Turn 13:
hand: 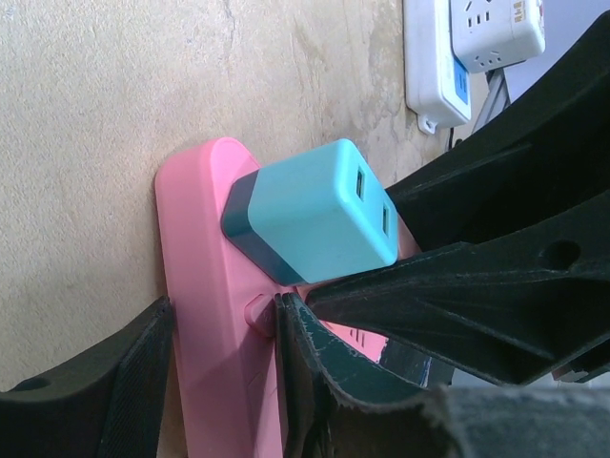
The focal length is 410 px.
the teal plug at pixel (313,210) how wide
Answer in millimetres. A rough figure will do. Roughly 51 mm.
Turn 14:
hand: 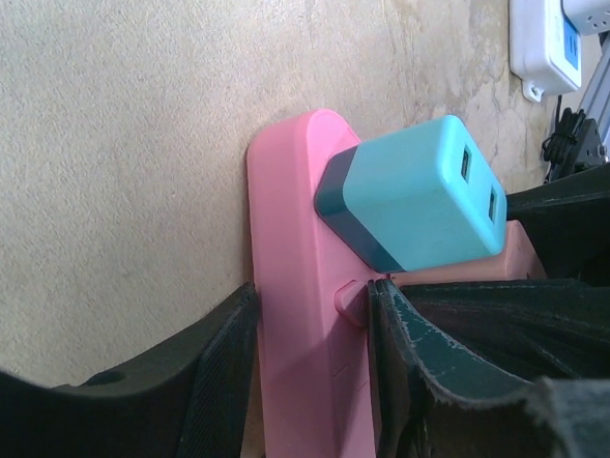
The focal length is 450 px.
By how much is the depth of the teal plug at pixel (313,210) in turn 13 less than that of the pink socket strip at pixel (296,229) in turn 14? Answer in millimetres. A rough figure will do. 23 mm.
